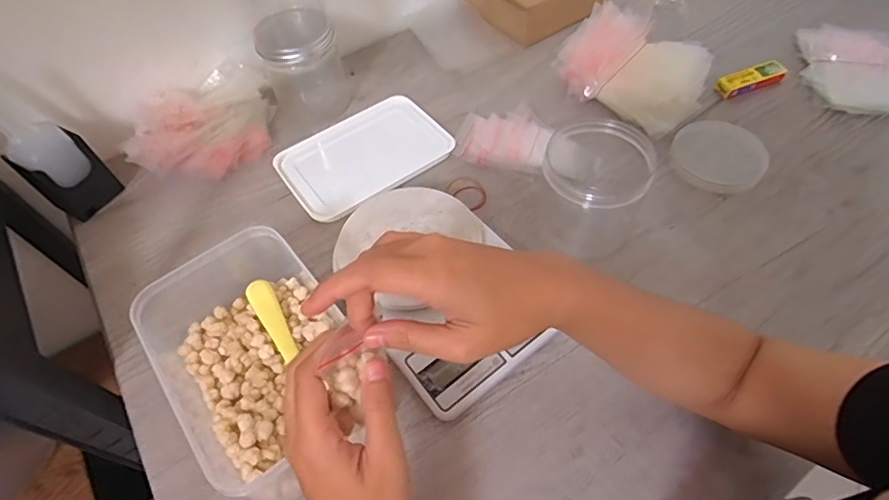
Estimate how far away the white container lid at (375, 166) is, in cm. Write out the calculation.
Edges: (292, 195), (438, 123)
True span ~ 19.1 cm
Apparent span = sqrt((438 - 292)**2 + (195 - 123)**2) = 163 px
Focal length ~ 490 px
Distance = focal length * true span / apparent span = 490 * 19.1 / 163 = 57.4 cm
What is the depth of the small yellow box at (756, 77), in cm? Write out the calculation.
Edges: (716, 90), (786, 68)
True span ~ 9.3 cm
Apparent span = sqrt((786 - 716)**2 + (90 - 68)**2) = 73 px
Distance = focal length * true span / apparent span = 490 * 9.3 / 73 = 62.4 cm
